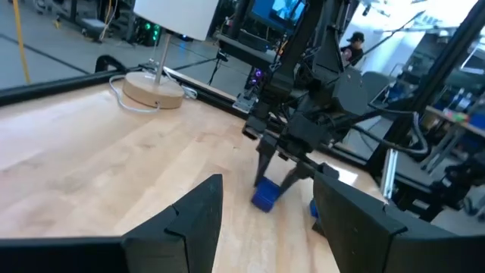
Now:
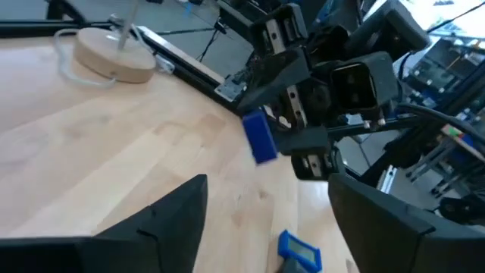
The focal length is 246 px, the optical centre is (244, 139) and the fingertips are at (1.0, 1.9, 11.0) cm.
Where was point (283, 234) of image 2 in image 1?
[312, 202]
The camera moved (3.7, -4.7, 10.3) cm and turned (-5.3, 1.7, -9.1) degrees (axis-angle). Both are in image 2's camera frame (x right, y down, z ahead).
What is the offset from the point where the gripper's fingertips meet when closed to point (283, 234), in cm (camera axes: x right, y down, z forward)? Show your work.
Match in image 1: (312, 202)
Lens distortion: small
With the camera's turn undone = (312, 202) rotated by (5.3, -1.7, 9.1) degrees = (294, 187)
Disparity in y = 187 - 234 = -47 px
Pixels from centre = 187 - 139 = 48 px
Depth = (focal length × move down - pixels from centre × move ahead) / disparity = (246 × (-4.7) - 48 × 10.3) / (-47) = (-1156.2 - 494.4) / (-47) = -1650.6 / (-47) = 35.1 cm
Right of the camera ≈ 5.5 cm
Down from the camera ≈ 13.7 cm
Offset = (right, down, depth) - fingertips = (5.5, 13.7, 35.1) - (1.0, 1.9, 11.0) = (4.5, 11.8, 24.1) cm
Is that point where the fingertips would close? no
